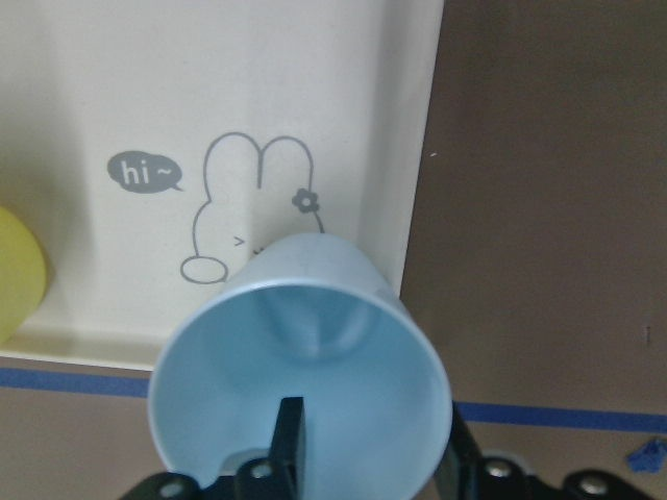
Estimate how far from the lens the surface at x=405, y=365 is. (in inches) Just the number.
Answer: 6.0
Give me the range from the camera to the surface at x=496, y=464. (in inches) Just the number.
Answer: 4.4
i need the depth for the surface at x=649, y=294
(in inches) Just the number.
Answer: 8.0
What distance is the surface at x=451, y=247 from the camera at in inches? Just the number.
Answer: 7.8
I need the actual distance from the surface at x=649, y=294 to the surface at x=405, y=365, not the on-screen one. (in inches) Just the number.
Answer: 4.8
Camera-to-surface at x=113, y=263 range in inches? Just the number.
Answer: 7.8
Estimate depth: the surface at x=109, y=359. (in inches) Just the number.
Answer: 8.2
